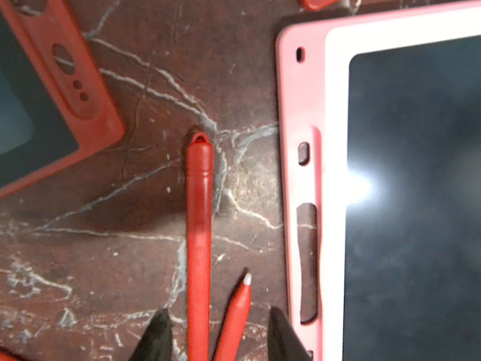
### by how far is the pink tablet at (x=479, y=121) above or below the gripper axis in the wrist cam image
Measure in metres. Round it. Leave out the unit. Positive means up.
+0.04

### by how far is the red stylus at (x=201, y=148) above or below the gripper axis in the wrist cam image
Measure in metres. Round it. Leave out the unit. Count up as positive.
+0.04

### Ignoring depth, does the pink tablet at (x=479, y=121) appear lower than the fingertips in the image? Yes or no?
No

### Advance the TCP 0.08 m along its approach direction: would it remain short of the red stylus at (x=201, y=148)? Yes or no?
No

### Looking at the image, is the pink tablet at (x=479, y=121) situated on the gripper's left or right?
right

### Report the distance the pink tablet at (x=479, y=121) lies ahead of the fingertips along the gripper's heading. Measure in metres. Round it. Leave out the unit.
0.05

